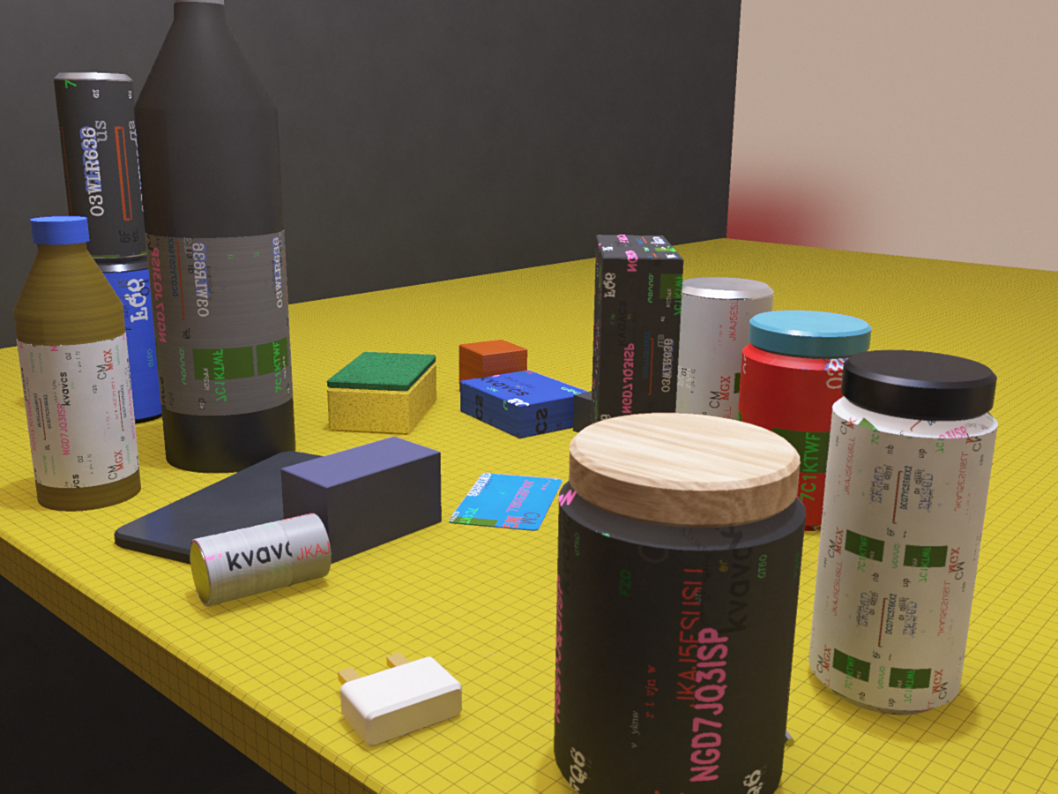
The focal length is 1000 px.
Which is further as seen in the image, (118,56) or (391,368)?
(118,56)

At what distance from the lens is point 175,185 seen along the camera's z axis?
0.61 metres

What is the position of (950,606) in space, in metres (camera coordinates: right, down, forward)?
(0.163, 0.081, 0.387)

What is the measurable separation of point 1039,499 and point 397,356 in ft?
1.57

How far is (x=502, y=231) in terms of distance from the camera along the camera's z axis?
59.67 inches

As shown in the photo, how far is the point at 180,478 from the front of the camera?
65.5cm

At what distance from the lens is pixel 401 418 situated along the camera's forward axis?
2.440 ft

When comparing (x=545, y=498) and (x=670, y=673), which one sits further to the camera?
(x=545, y=498)

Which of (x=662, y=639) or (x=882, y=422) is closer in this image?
(x=662, y=639)

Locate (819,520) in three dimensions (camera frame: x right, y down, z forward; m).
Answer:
(0.166, 0.071, 0.575)

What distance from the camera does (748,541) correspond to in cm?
30.7

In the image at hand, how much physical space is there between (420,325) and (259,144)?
0.51m

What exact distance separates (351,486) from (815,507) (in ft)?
0.86

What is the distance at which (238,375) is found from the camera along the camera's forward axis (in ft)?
2.14

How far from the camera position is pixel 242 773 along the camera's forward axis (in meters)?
1.34

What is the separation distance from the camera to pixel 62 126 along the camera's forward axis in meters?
0.72

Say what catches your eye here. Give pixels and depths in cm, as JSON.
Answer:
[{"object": "sponge", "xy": [382, 393], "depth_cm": 74.1}, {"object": "bottle", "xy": [75, 374], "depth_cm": 57.9}]

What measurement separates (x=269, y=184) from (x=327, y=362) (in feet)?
1.11
